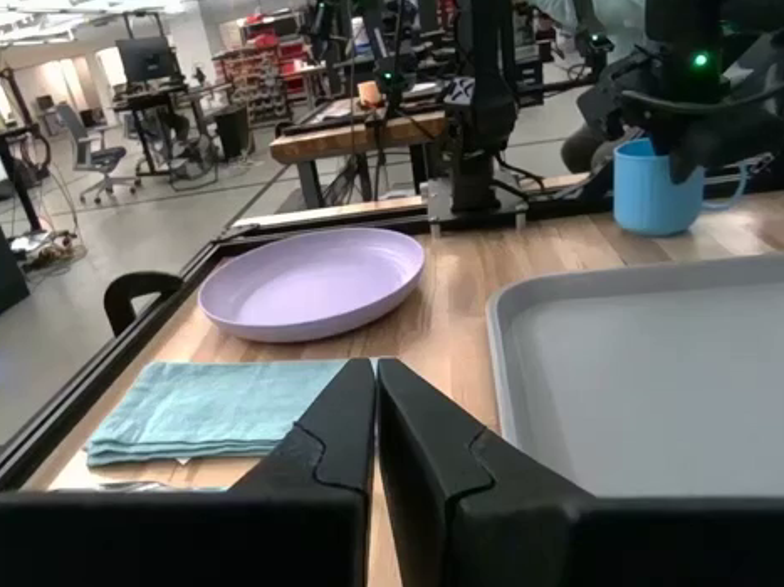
Along the approach direction, how far must the gripper still advance to reach the teal cloth napkin near x=198, y=408?
Approx. 11.6 inches.
on the wrist cam picture how far up or down is the teal cloth napkin near x=198, y=408 from where the fingers aim
Around 7.5 inches down, I think.
Work out how far left or right the teal cloth napkin near x=198, y=408 is from the claw.
My estimate is 4.8 inches to the left.
